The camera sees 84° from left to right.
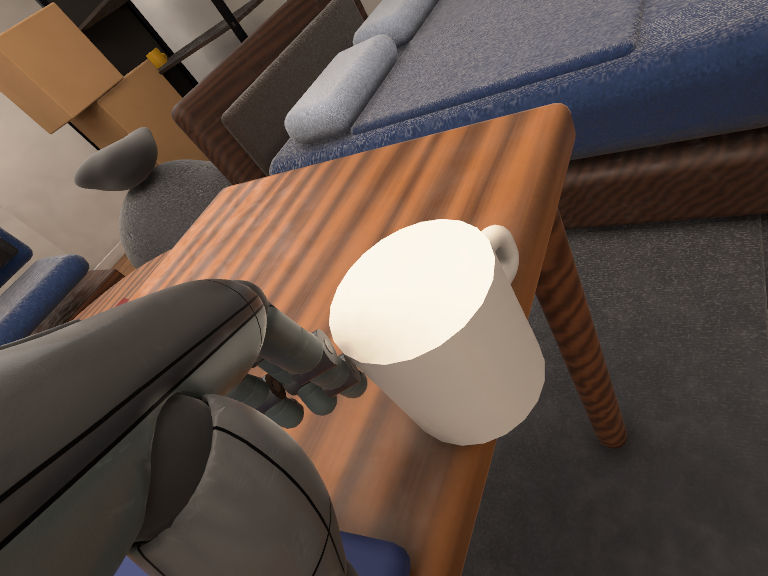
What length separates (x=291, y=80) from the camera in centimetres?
185.2

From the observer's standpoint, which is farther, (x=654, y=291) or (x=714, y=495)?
(x=654, y=291)

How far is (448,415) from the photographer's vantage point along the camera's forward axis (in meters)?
0.212

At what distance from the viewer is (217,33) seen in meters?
2.192

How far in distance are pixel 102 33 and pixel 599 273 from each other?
3.349m

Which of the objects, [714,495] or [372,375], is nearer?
[372,375]

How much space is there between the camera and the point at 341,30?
210.0 cm

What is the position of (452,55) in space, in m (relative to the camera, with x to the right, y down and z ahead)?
(0.224, -0.762, 1.390)

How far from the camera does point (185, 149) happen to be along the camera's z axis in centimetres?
272.7

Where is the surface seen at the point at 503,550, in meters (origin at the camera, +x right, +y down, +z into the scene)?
(0.241, 0.530, 0.856)

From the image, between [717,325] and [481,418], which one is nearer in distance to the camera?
[481,418]

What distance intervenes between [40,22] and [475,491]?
295.3 cm

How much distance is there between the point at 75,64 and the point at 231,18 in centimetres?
89.5

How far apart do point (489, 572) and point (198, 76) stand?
3962 mm

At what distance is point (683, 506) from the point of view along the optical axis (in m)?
0.762

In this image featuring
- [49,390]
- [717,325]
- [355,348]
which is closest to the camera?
[49,390]

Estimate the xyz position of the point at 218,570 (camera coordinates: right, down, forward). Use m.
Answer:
(-0.030, 0.051, 0.077)

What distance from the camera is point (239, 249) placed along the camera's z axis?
55.6cm

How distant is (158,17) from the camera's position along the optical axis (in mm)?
3198

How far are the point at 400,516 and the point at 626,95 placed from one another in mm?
1044

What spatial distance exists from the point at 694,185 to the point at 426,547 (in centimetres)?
113.3

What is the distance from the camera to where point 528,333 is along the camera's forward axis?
0.729 ft

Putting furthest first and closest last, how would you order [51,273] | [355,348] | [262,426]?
[51,273]
[355,348]
[262,426]
